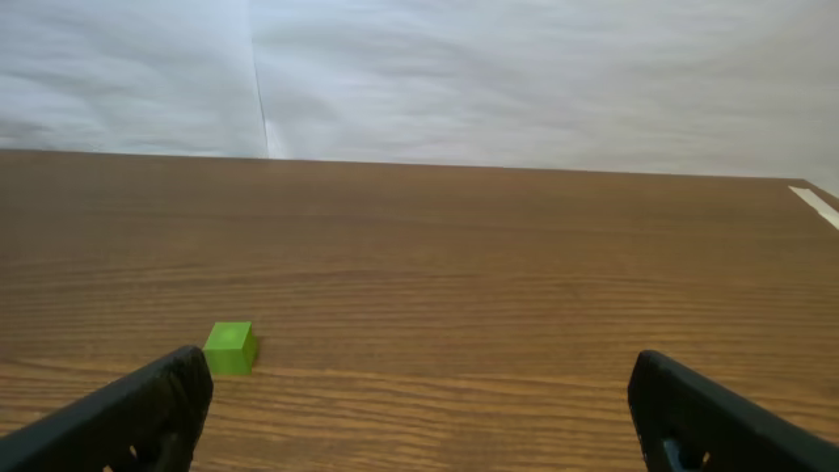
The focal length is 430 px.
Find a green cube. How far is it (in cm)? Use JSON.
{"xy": [231, 341], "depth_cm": 30.3}
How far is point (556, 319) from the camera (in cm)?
36.2
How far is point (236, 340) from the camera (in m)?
0.302
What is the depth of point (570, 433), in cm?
27.2
